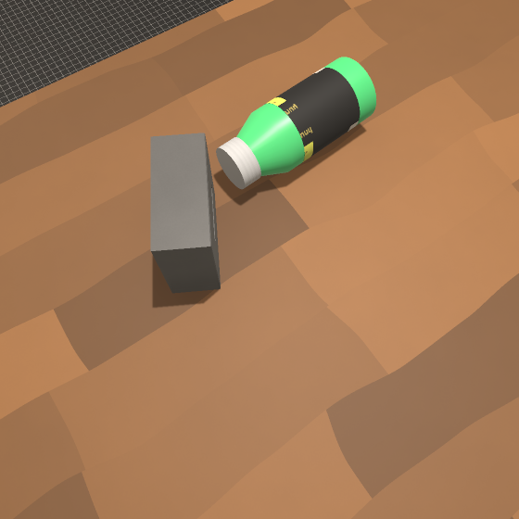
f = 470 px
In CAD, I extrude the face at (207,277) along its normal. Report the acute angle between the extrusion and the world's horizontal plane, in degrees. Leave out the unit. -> 0
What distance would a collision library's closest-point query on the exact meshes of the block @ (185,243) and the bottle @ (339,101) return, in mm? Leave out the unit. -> 12
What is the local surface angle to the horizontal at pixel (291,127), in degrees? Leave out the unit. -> 28
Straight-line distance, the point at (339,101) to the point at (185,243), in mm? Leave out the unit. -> 141
